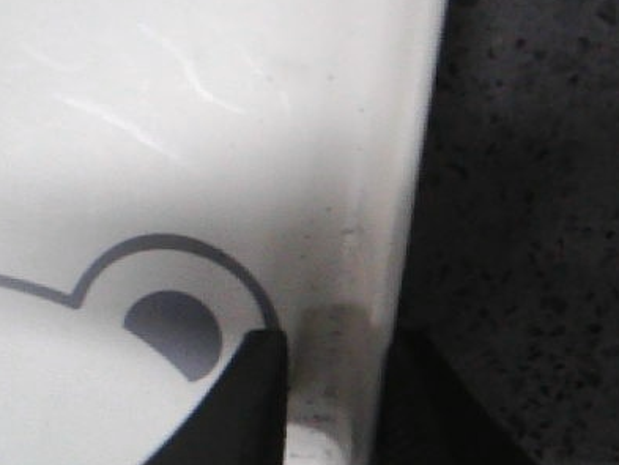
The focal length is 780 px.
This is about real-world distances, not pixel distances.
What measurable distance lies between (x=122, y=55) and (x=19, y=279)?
0.041m

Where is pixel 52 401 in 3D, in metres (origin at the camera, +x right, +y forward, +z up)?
(-0.043, 0.134, -0.028)

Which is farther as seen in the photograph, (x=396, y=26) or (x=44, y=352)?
(x=44, y=352)

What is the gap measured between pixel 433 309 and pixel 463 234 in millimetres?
13

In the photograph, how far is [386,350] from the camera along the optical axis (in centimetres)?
11.7

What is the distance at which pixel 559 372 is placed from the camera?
12.0 centimetres

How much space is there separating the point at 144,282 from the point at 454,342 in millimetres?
49

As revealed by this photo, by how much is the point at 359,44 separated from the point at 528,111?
1.00 inches

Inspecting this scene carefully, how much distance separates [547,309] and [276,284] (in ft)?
0.134

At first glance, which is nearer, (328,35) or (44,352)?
(328,35)

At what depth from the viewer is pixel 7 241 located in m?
0.127

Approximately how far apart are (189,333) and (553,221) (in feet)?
0.192

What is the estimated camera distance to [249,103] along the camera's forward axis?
0.370 ft

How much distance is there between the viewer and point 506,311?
11.8 cm

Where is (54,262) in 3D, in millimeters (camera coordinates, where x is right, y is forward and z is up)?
(-40, 126, -5)

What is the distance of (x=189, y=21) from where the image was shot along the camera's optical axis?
4.35 inches

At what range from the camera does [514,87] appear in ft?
0.353

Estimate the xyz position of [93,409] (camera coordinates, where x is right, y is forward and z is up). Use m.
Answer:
(-0.036, 0.133, -0.029)

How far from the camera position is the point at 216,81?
11.3 cm

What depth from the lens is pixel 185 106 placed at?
115 millimetres
